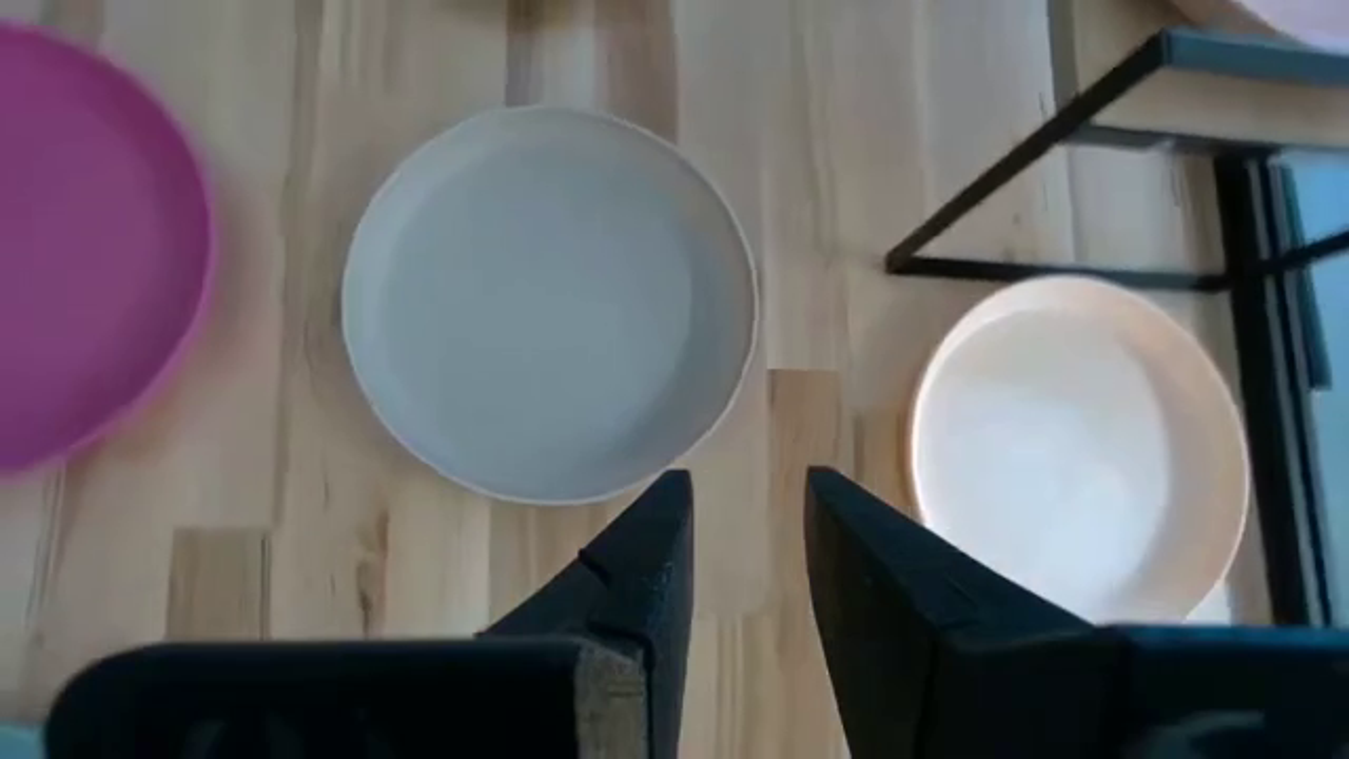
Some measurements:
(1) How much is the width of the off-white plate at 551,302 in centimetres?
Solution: 18.7 centimeters
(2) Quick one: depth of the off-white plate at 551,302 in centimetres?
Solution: 33.0 centimeters
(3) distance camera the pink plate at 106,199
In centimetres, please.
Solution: 30.6 centimeters
